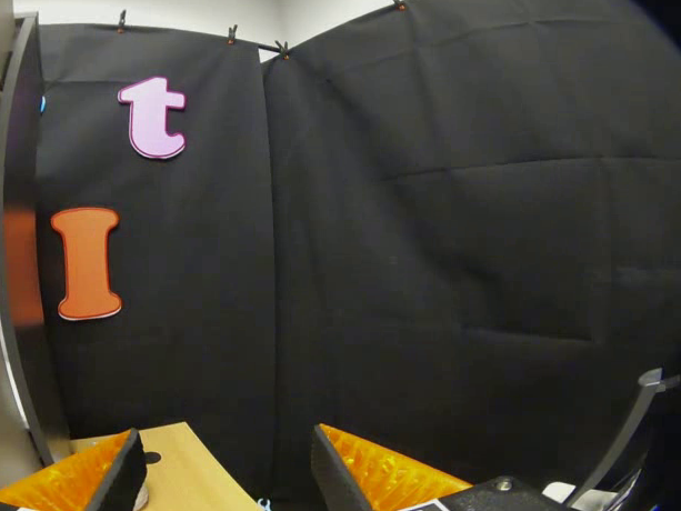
Q: Judging by depth only, is the surface at (233, 396) nearer to the viewer than the surface at (488, 188)? (Y/N)
A: N
Q: Determine whether the surface at (148, 337) is located at a distance greater than 200 centimeters from the camera. (Y/N)
A: N
Q: the camera and the surface at (229, 179) more than 50 centimeters apart? (Y/N)
A: Y
Q: The surface at (311, 282) from the surface at (229, 179), distance (cm)? Tell me briefly.
A: Straight line: 42.9 centimeters.
Q: distance camera the surface at (311, 282)
In cm, please. Tell me briefly.
A: The depth is 104.0 centimeters.
Q: Which is nearer to the camera, would you say: the surface at (409, 353) or the surface at (39, 453)? Tell me briefly.
A: The surface at (39, 453) is closest.
